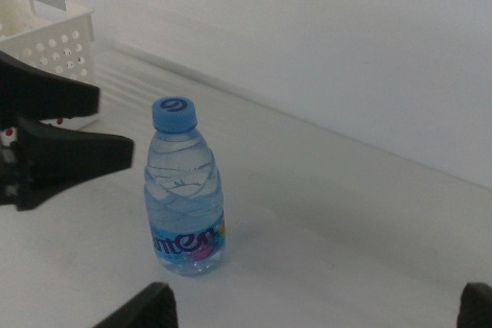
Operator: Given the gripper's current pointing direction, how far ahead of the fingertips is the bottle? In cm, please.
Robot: 25.2
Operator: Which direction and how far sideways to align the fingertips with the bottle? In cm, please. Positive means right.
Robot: -9.6
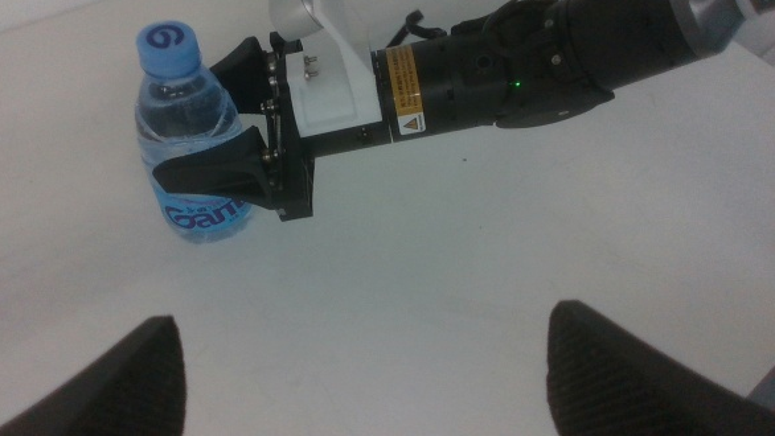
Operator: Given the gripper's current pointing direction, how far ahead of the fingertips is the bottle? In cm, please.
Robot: 22.7
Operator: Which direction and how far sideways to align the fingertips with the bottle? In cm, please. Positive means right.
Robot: -9.5
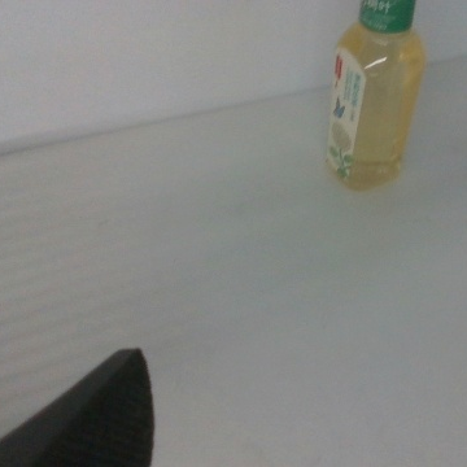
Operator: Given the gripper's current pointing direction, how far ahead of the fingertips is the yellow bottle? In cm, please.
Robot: 36.9
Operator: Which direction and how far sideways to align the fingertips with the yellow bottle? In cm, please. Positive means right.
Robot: 4.3
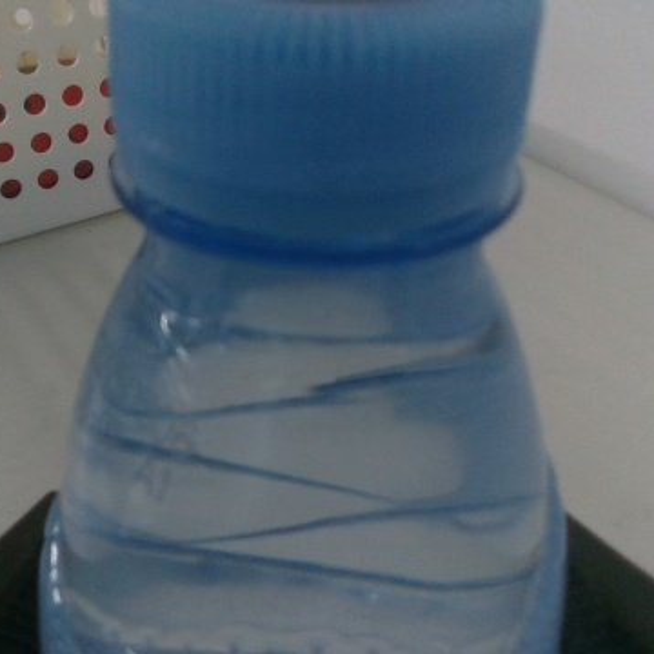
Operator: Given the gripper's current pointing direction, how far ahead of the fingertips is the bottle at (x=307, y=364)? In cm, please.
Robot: 18.5
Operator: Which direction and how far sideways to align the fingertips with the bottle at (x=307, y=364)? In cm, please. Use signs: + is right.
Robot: 1.5
